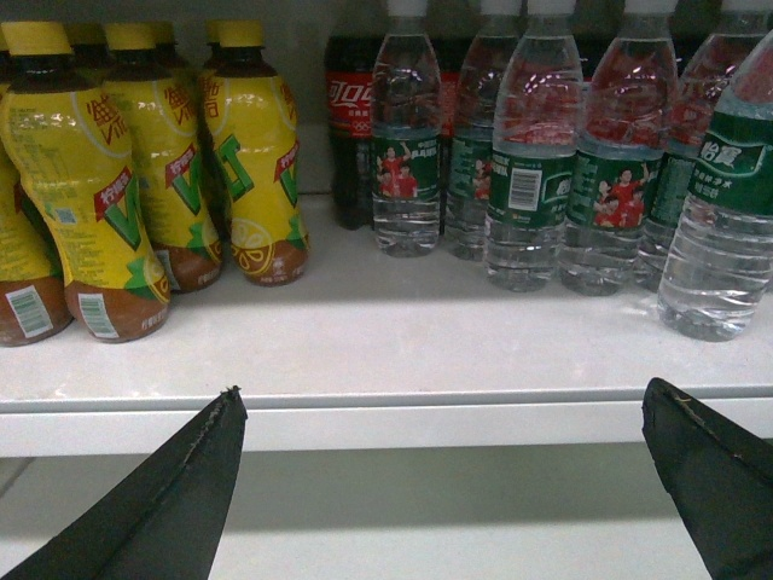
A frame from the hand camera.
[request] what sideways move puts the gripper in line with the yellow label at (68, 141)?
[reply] left by 0.195 m
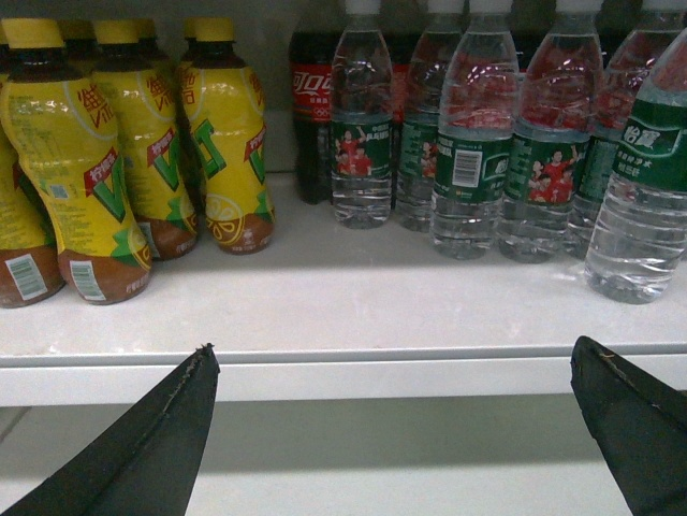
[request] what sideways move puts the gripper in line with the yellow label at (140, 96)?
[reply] left by 0.171 m
